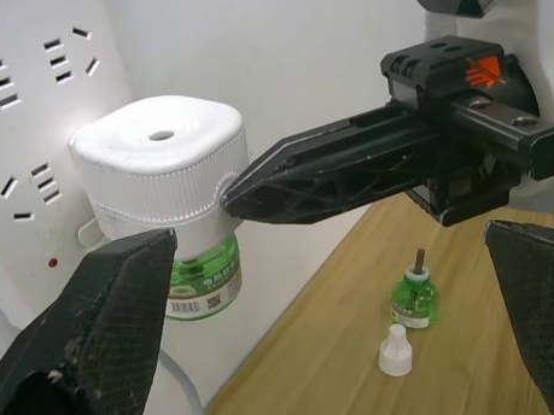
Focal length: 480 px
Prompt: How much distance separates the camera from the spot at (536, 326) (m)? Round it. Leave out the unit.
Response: 0.08

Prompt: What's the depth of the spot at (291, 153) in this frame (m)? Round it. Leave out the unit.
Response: 0.15

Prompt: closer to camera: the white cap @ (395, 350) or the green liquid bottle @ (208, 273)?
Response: green liquid bottle

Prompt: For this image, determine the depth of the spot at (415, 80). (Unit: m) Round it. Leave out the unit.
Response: 0.15

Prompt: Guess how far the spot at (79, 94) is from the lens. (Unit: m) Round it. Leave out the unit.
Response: 0.19

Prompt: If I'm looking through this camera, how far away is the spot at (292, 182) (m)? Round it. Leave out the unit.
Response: 0.15

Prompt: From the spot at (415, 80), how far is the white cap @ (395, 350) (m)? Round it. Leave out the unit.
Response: 0.29

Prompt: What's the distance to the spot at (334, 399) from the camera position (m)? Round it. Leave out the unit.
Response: 0.38

